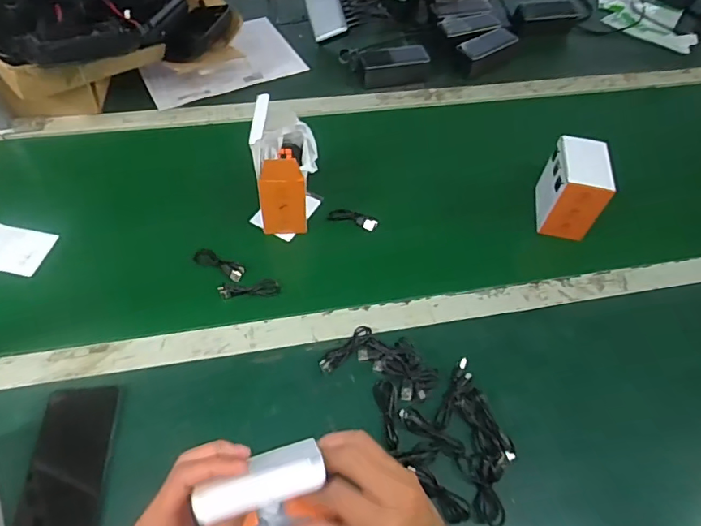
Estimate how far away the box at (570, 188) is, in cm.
72.2
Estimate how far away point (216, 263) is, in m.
0.653
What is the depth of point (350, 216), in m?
0.717
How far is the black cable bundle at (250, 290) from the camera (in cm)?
63.7
